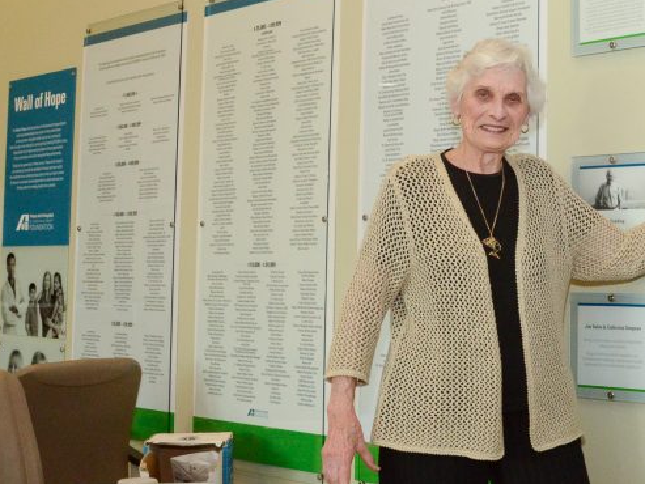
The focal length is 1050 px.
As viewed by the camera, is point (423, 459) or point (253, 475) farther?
point (253, 475)

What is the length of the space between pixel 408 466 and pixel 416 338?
0.27 metres

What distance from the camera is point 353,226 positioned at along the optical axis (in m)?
3.19

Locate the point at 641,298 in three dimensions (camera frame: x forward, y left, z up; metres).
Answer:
(2.47, -0.76, -0.14)

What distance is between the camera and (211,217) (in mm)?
3738

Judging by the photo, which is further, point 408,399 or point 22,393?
point 22,393

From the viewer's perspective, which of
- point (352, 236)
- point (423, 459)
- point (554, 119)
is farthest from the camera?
point (352, 236)

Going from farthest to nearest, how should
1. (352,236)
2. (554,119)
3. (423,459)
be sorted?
(352,236) → (554,119) → (423,459)

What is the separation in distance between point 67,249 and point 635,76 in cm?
269

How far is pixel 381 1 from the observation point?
3.15 meters

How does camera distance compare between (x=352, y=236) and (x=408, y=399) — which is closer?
(x=408, y=399)

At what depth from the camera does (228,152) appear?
3688mm

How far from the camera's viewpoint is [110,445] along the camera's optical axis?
3.45 m

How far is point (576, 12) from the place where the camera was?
2.60 meters

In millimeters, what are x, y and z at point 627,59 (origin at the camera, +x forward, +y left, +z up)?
(2508, -744, 447)

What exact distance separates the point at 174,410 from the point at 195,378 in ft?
0.53

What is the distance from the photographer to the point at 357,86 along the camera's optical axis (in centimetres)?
321

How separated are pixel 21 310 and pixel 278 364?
5.52ft

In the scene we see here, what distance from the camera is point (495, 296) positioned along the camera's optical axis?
2219mm

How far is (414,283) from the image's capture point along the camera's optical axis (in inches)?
90.4

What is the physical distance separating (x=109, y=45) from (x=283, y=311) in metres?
1.51

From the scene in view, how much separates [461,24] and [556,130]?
0.45 meters

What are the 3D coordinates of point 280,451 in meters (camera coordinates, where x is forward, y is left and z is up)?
(3.41, 0.13, -0.67)
